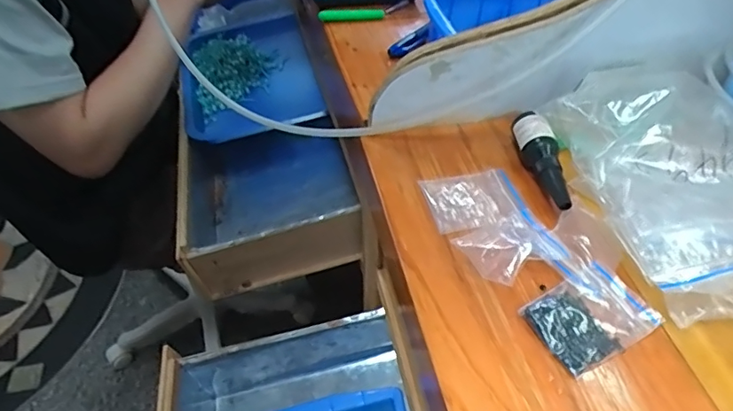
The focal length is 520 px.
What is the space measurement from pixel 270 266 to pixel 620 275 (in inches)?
16.13

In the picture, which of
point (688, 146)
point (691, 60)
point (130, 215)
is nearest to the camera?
point (688, 146)

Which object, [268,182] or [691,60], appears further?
[268,182]

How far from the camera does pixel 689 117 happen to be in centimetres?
35.2

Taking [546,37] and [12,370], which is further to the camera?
[12,370]

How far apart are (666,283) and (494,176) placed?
13.4 cm

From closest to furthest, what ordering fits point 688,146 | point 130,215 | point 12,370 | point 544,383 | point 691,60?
point 544,383 → point 688,146 → point 691,60 → point 130,215 → point 12,370

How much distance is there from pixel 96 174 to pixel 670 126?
1.955ft

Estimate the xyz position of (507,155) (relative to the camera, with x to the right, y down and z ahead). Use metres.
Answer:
(0.108, -0.039, 0.399)

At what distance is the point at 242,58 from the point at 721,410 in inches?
29.26

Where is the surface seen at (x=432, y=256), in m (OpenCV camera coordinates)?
(0.042, 0.032, 0.329)

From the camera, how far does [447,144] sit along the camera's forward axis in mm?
403

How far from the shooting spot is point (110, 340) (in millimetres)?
1244

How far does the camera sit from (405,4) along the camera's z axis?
0.547m

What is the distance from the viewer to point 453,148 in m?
0.400

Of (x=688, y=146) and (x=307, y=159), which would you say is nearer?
(x=688, y=146)

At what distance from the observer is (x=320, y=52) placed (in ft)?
2.704

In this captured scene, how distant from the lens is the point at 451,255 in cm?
32.7

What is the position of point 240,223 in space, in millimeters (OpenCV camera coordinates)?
(-178, 26, 732)

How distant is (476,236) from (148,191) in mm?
490

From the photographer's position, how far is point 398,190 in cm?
36.6

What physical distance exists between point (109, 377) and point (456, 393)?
1.126m

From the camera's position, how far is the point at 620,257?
13.02 inches
